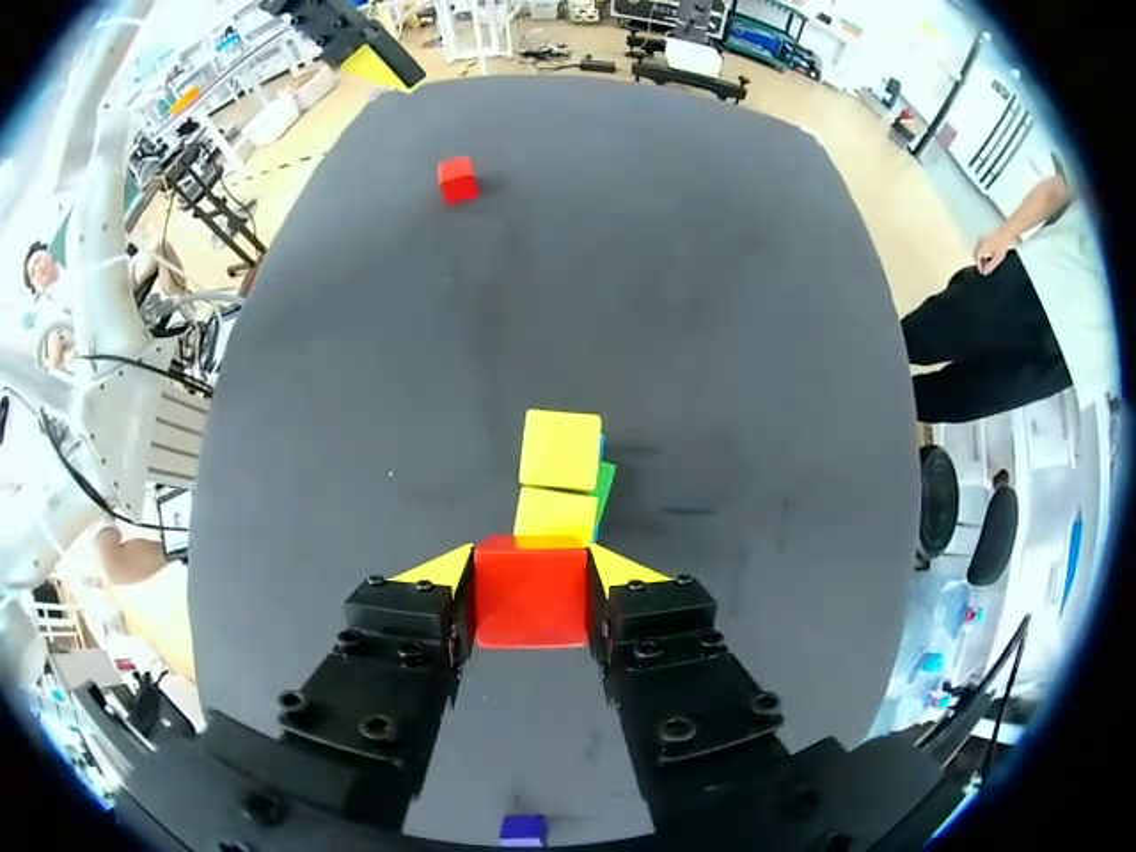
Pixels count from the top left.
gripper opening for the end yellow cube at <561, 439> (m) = 0.03
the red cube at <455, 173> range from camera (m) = 0.27
